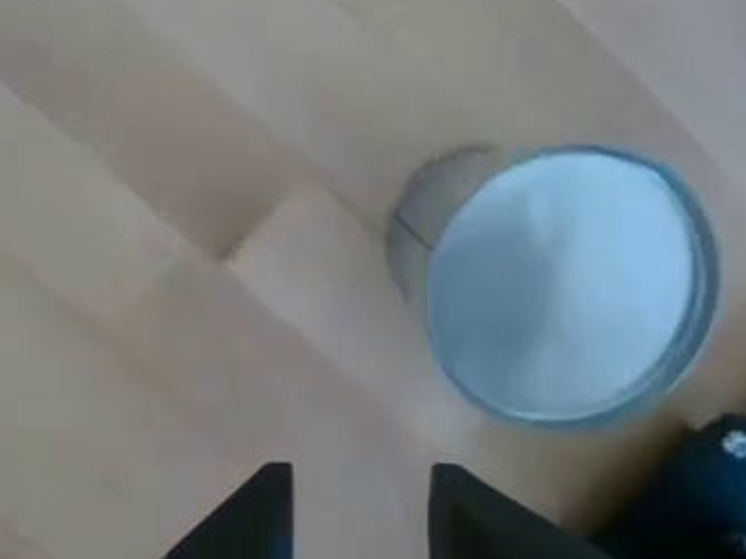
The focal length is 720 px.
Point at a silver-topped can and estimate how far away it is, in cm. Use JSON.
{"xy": [564, 283], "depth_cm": 16.1}
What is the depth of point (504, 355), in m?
0.165
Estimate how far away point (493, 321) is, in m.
0.162
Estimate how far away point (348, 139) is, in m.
0.243
